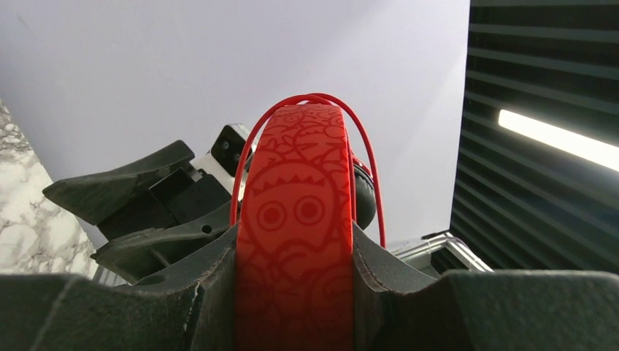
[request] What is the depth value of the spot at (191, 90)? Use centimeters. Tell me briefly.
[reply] About 63.9 centimetres from the camera.
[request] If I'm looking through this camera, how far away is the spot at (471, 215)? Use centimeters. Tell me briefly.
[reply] Looks like 261.5 centimetres.
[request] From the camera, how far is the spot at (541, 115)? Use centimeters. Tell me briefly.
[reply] Roughly 184.0 centimetres.
